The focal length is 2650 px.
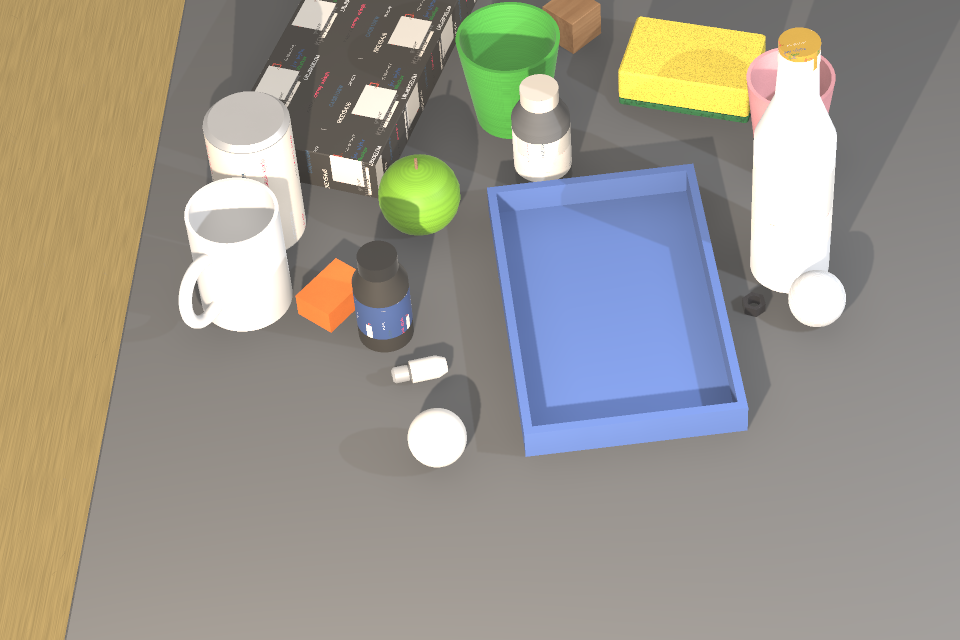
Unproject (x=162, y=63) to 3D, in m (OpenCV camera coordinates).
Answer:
(-0.425, -0.344, 3.551)

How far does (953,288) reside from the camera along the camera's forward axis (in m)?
2.002

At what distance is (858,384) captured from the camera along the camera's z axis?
1946 mm

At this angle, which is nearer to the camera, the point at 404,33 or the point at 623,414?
the point at 623,414

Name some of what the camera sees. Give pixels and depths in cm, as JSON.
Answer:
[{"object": "can", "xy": [257, 151], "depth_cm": 197.4}, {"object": "tray", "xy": [614, 311], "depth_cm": 200.2}]

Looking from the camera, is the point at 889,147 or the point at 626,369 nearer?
the point at 626,369

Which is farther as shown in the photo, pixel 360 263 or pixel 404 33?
pixel 404 33

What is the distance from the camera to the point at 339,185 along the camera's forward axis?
2101 millimetres

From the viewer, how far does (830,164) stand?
192.1 cm

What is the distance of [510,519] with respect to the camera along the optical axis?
1.883 m

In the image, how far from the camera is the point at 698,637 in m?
1.808

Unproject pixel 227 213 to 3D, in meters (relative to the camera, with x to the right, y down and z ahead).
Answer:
(-0.192, -0.081, 2.011)

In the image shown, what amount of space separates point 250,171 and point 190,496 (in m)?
0.253

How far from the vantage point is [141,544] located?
1.887m

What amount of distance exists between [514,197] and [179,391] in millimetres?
305

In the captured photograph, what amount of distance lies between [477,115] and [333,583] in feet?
1.509

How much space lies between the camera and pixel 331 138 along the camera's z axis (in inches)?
82.29

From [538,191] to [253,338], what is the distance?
251 mm
